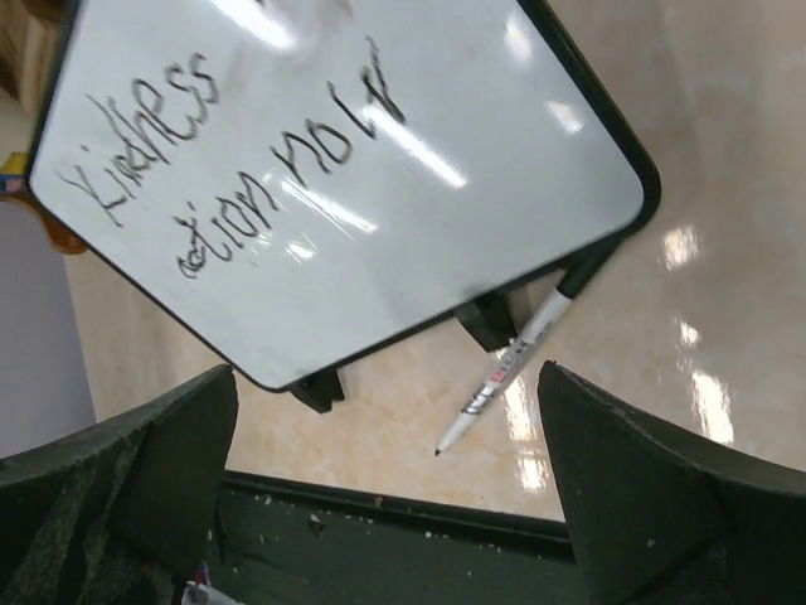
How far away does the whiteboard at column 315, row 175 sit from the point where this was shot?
around 21.8 centimeters

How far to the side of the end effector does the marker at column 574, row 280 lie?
right: 8.0 centimeters

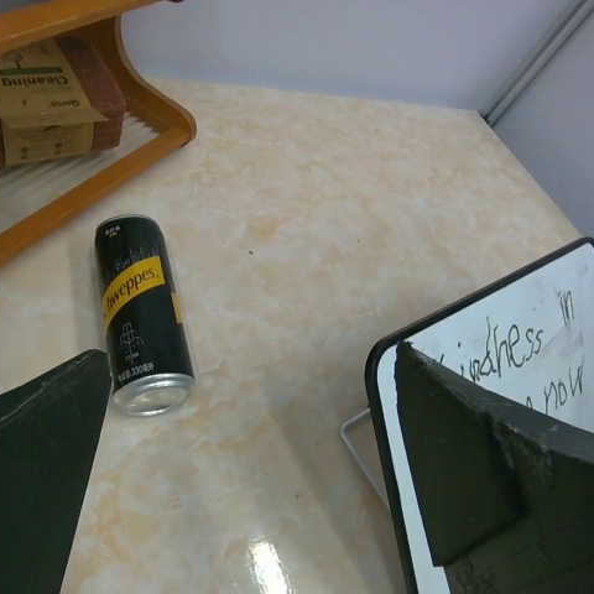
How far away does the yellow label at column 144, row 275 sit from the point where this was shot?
around 35.0 centimeters

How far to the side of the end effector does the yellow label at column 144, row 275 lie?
left: 7.6 centimeters

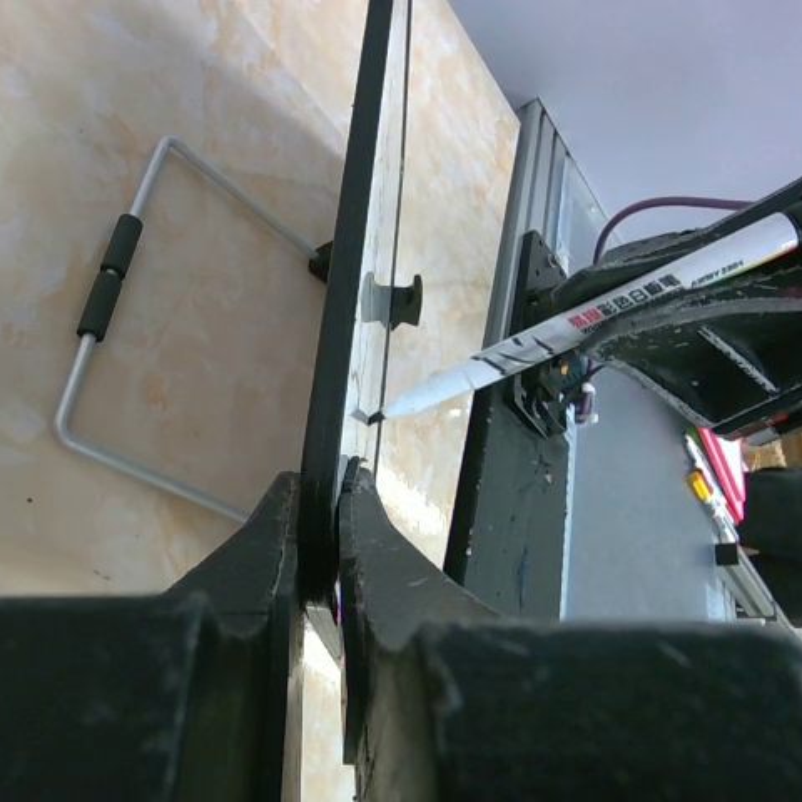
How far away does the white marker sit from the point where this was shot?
around 16.9 centimeters

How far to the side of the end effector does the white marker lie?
right: 11.8 centimeters

